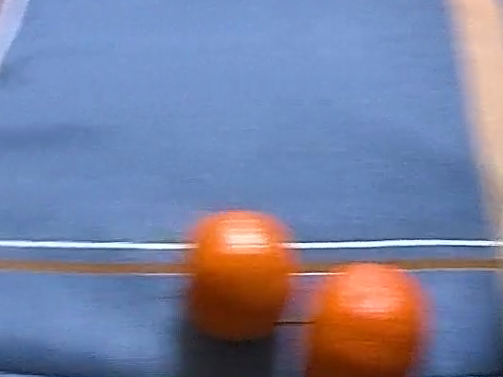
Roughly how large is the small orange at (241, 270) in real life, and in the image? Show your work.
Real size ≈ 3.6 cm
Endpoints: (241, 210), (241, 340)
Apparent size = 340 − 210 = 130 px
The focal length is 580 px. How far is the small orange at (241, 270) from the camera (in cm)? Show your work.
Distance = focal length × real size ÷ apparent size = 580 × 3.6 ÷ 130 = 16.1 cm
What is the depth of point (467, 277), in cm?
18.7
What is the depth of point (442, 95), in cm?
21.0
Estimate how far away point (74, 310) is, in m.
0.172
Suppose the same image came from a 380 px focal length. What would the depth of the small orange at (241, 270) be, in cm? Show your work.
Distance = focal length × real size ÷ apparent size = 380 × 3.6 ÷ 130 = 10.5 cm
